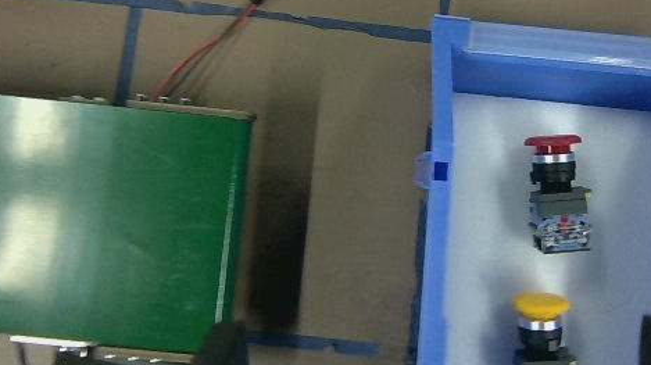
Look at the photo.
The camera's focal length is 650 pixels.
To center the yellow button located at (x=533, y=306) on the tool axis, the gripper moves 8.0 cm right and 10.6 cm down.
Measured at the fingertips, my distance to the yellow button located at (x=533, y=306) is 28.8 cm.
